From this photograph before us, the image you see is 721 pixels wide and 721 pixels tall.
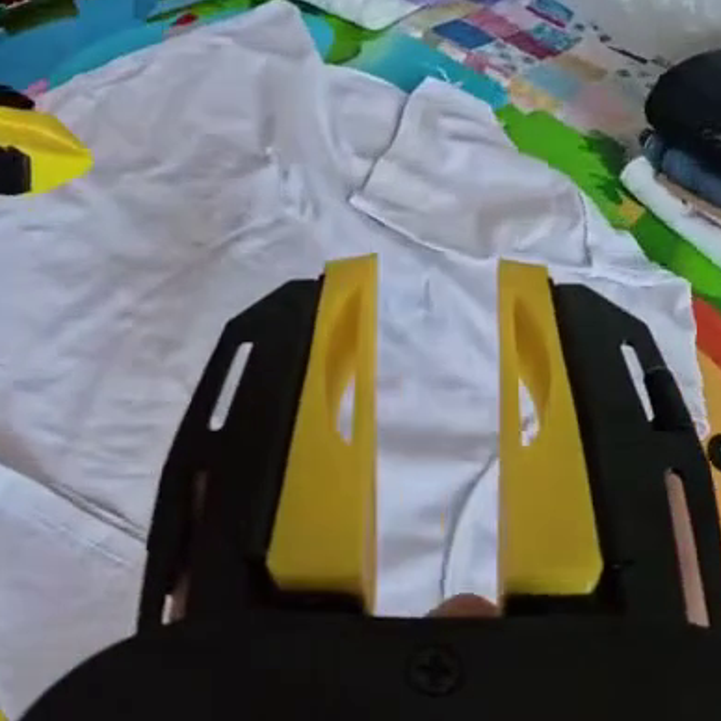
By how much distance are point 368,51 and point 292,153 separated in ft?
0.967

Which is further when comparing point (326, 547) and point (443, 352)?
point (443, 352)

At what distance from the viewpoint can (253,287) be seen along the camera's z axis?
0.467 metres

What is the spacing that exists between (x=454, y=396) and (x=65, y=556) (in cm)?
32.4

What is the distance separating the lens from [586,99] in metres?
0.695

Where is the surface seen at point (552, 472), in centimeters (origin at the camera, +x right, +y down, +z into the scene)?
(2.7, 1.7, 7.2)

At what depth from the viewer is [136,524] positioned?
0.366 meters

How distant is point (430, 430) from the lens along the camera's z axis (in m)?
0.406

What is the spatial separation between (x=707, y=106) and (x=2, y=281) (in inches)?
30.46

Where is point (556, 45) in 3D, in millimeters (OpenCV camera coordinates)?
(349, -568, 789)

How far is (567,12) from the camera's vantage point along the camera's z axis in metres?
0.841

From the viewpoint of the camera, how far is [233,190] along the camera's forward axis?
528mm

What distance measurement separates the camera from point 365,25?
73.5 centimetres

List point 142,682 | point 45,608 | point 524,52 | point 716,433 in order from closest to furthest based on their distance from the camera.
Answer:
point 142,682
point 45,608
point 716,433
point 524,52

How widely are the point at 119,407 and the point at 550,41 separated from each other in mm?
909

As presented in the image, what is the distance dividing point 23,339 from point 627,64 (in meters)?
1.010

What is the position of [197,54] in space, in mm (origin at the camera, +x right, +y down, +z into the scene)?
(-253, -431, 664)

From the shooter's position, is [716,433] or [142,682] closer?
[142,682]

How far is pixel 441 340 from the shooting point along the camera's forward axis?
0.443 meters

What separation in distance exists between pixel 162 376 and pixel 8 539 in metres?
0.183

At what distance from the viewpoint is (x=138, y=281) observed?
468 millimetres

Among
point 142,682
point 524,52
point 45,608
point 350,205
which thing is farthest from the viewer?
point 524,52

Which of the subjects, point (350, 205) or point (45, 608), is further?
point (350, 205)
